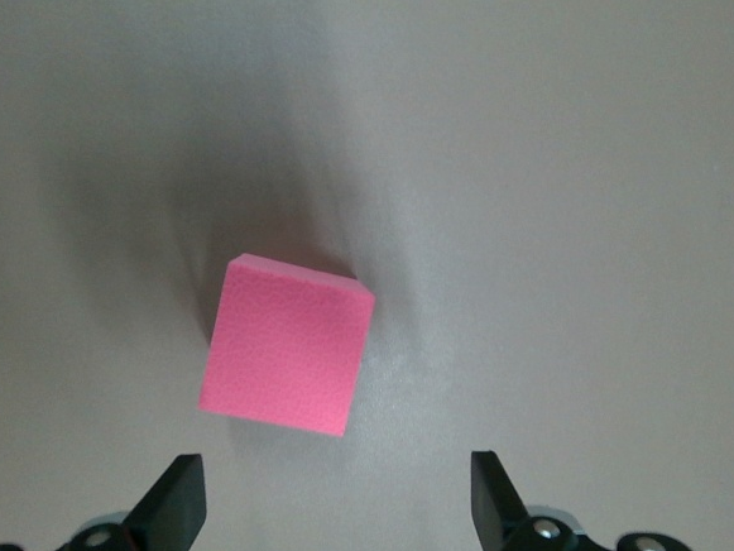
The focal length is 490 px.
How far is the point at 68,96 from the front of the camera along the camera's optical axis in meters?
0.222

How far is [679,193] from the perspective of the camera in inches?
10.44

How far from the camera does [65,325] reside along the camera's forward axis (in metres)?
0.232

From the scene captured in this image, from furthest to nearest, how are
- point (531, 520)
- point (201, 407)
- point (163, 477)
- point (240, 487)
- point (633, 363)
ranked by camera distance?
point (633, 363) > point (240, 487) > point (201, 407) > point (163, 477) > point (531, 520)

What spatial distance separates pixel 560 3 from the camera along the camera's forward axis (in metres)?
0.246

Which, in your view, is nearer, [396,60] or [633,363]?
[396,60]

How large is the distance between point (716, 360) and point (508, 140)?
0.179m

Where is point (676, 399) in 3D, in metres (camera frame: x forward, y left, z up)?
(0.279, -0.180, -0.072)

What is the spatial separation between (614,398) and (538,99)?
17.0cm

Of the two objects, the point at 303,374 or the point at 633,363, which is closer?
the point at 303,374

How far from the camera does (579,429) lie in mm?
273

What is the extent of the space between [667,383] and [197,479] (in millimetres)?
260

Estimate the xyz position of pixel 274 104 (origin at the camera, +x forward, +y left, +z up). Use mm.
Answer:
(234, 44, 81)

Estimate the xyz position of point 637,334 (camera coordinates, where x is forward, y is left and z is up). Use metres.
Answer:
(0.271, -0.152, -0.033)

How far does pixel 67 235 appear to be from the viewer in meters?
0.228

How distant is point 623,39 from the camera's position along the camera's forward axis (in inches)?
9.92

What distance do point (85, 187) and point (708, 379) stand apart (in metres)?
0.349

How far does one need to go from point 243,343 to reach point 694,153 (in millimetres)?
256

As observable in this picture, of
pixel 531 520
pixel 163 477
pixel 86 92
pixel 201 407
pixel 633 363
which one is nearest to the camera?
pixel 531 520

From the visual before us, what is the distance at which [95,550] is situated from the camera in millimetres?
100

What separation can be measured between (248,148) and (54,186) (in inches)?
3.53

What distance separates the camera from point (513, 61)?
0.807ft
